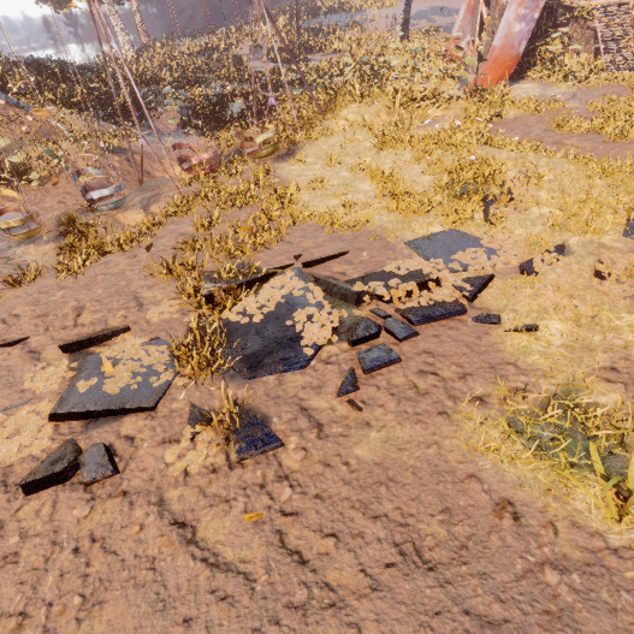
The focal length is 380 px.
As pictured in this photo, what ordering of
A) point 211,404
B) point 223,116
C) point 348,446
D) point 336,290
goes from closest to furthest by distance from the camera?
1. point 348,446
2. point 211,404
3. point 336,290
4. point 223,116

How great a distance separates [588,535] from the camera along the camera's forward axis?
13.4ft

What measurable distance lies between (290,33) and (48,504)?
4649cm

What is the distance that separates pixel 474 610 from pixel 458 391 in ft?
8.76

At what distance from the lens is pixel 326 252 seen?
916 cm

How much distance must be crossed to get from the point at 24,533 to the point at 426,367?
18.7ft

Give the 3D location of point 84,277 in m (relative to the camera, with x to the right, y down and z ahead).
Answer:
(-5.61, -0.99, 9.47)

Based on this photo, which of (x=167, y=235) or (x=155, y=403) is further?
(x=167, y=235)

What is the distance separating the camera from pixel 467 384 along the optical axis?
227 inches

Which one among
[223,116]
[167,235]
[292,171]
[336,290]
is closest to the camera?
[336,290]

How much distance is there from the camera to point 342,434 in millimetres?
5377

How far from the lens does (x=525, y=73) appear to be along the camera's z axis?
20.6 meters

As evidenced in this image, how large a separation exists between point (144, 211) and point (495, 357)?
11.9m

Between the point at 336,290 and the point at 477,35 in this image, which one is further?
the point at 477,35

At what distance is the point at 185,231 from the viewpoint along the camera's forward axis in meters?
10.8

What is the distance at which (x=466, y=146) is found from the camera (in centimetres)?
1183

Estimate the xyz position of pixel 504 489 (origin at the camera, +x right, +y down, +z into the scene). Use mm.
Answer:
(2217, 2015, 4577)

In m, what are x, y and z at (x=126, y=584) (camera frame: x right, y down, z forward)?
(-2.03, 2.85, 4.34)

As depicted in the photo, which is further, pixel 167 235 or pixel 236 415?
pixel 167 235

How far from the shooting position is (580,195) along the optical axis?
9.15 metres

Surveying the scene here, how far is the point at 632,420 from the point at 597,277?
3.03 m

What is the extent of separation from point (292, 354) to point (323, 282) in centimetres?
209

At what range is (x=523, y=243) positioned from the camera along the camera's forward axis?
8.41 meters
